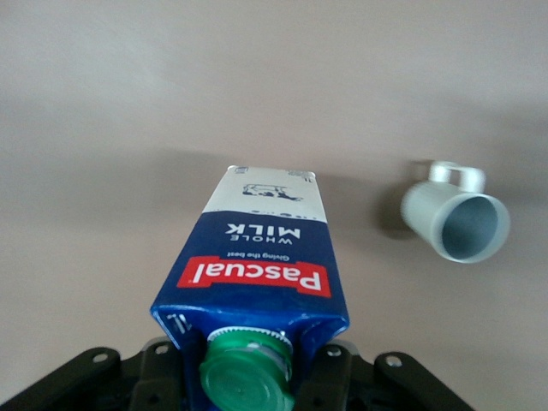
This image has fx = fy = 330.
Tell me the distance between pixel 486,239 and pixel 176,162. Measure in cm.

39.8 cm

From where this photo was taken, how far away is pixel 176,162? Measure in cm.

44.0 cm

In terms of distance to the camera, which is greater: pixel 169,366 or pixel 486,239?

pixel 486,239

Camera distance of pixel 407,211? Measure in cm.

46.0 cm

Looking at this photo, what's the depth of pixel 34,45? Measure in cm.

39.5 cm

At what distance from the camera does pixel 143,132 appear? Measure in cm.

42.8 cm

